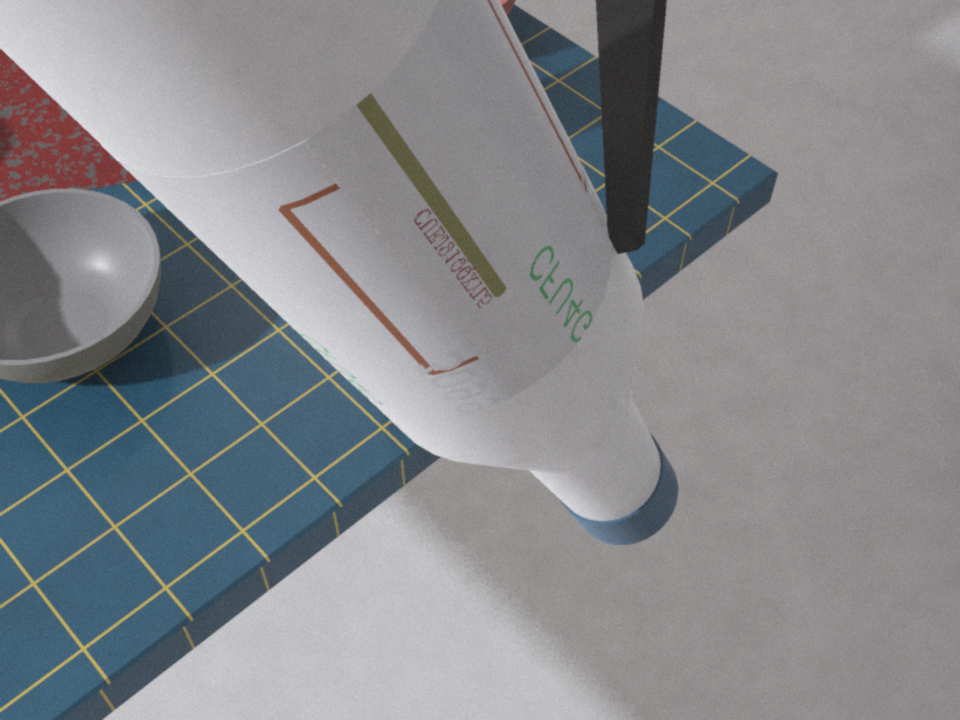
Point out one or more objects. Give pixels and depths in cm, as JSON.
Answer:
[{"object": "bottle", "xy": [387, 214], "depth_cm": 16.0}]

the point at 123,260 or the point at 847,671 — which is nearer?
the point at 123,260

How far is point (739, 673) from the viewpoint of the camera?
1277 mm

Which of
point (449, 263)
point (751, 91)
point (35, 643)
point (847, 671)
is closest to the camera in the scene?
point (449, 263)

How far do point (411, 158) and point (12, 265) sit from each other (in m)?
0.56

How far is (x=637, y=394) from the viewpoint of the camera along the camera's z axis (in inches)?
59.40

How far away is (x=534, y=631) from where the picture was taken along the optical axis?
1306 millimetres

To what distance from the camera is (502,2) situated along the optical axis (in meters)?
0.74

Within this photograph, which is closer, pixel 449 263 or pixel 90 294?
pixel 449 263

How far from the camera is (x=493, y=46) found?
162 millimetres

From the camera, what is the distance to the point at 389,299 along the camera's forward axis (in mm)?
175

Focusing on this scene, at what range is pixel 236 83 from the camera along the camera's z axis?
0.14 metres

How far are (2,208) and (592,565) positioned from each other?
34.93 inches

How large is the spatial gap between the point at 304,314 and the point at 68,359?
0.43 m

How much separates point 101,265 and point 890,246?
1308 mm

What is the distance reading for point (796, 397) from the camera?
59.32 inches

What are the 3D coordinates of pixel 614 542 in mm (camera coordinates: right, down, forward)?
(36, 49, 308)

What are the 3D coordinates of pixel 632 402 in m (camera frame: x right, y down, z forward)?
(0.036, 0.010, 0.273)
